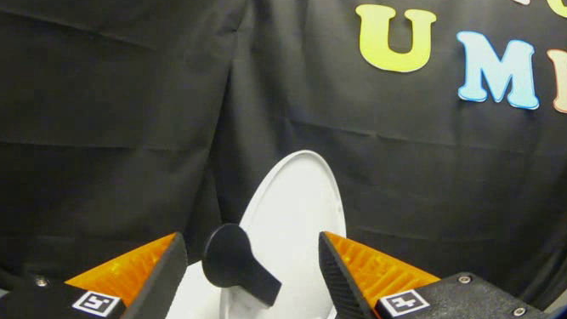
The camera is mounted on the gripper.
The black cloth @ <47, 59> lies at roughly 447 millimetres from the camera.
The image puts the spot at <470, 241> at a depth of 822 millimetres.
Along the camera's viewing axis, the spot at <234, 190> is 1024 millimetres out.
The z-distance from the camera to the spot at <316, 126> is 978 millimetres.
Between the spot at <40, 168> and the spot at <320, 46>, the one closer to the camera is the spot at <40, 168>.
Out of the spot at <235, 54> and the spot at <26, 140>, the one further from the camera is the spot at <235, 54>.
